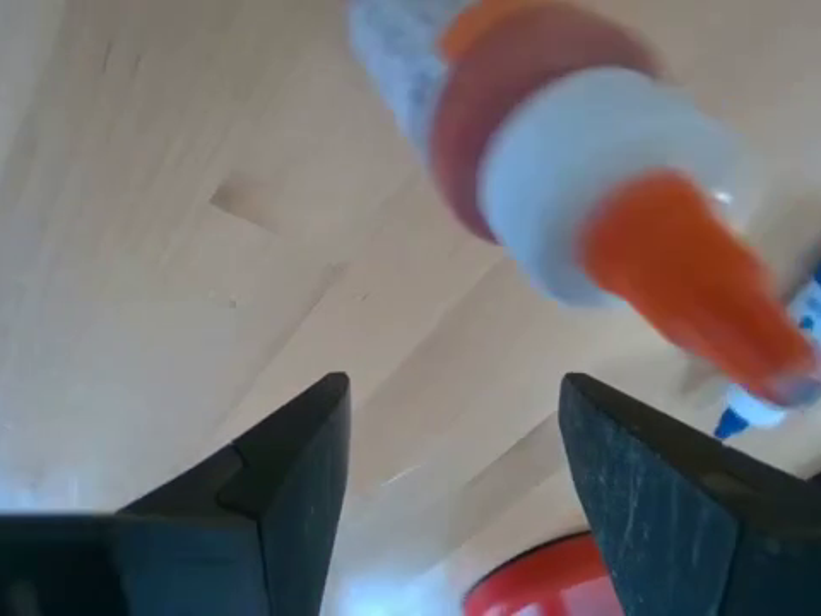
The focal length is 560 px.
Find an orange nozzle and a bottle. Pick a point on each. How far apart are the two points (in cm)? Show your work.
Orange nozzle: pixel (664, 257), depth ≈ 5.8 cm
Bottle: pixel (585, 165), depth ≈ 6.4 cm
Difference in the image plane ≈ 1.3 cm
Depth difference = 6.4 - 5.8 = 0.6 cm
Total distance = √(difference in the image plane² + depth difference²) = √(1.3² + 0.6²) = 1.4 cm
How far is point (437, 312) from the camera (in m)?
0.20
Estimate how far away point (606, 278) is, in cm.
6.4
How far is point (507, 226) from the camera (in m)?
0.07
